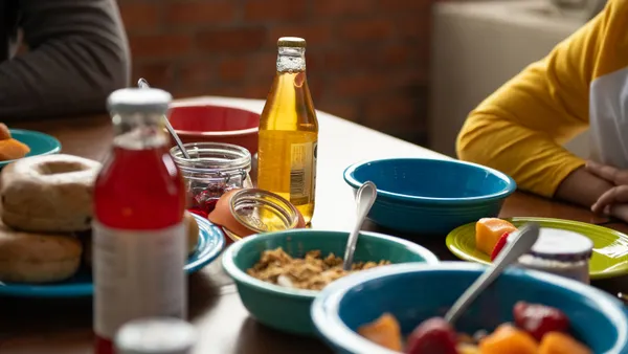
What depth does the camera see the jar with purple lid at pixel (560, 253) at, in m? 1.125
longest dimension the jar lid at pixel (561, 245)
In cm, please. 6.6
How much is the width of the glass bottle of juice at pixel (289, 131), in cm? 5.6
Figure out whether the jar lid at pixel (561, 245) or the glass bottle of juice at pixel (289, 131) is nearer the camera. jar lid
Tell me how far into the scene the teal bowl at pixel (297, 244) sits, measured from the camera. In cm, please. 126.4
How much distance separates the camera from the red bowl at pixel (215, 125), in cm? 179.0
